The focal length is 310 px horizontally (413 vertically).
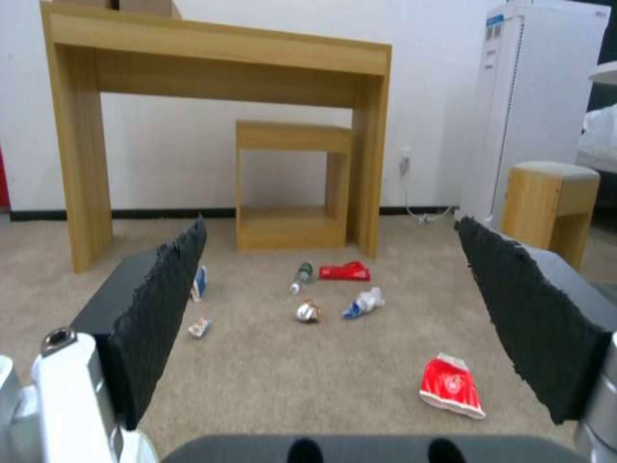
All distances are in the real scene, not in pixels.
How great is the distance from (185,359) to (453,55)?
7.184 ft

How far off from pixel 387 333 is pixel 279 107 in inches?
51.99

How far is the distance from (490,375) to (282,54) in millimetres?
1180

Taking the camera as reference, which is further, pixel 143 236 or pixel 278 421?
pixel 143 236

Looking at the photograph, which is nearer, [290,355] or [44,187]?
[290,355]

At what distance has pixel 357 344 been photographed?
1004 millimetres

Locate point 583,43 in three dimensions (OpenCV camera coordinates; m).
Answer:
(1.484, -0.766, 1.655)

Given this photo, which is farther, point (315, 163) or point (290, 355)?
point (315, 163)

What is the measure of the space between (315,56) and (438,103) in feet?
4.014

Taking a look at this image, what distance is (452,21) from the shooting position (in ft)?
6.799

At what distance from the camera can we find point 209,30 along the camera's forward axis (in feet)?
4.020

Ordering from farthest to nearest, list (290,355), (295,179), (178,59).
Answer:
(295,179) > (178,59) > (290,355)

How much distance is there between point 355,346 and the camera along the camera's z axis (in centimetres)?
99.7

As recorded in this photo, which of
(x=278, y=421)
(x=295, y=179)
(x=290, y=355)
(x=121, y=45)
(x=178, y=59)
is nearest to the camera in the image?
(x=278, y=421)

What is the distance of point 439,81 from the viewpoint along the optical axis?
7.041 feet

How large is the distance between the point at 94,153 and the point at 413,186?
196.4 cm

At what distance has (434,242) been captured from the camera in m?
1.851

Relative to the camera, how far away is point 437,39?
207.4 centimetres

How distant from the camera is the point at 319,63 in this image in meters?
1.357

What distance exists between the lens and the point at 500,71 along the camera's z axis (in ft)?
5.537

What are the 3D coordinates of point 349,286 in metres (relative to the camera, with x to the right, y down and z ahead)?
(0.173, 0.178, 1.327)

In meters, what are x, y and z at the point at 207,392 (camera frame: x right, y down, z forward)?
(-0.268, 0.317, 0.804)

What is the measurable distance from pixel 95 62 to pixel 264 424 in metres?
1.468
